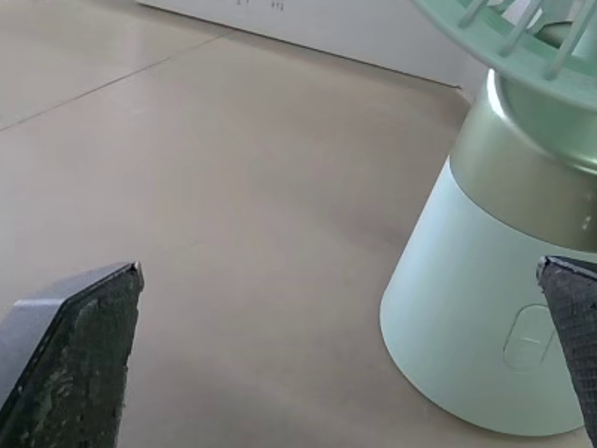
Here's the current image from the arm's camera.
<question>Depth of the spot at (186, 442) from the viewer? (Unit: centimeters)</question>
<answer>Estimated at 15.7 centimeters.</answer>
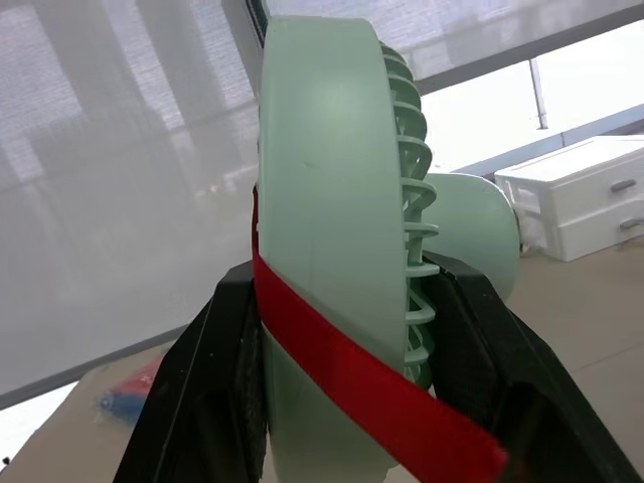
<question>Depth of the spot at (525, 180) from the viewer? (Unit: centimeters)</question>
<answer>Estimated at 48.4 centimeters.</answer>
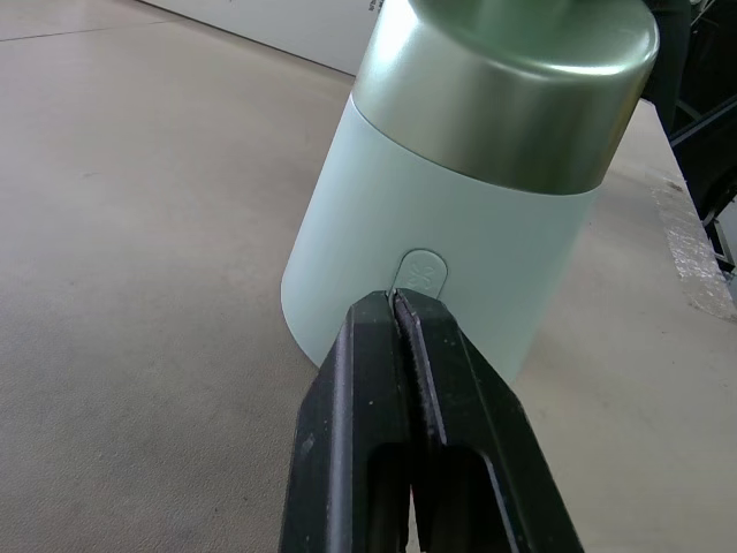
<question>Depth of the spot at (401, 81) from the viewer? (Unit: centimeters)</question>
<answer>Estimated at 9.3 centimeters.</answer>
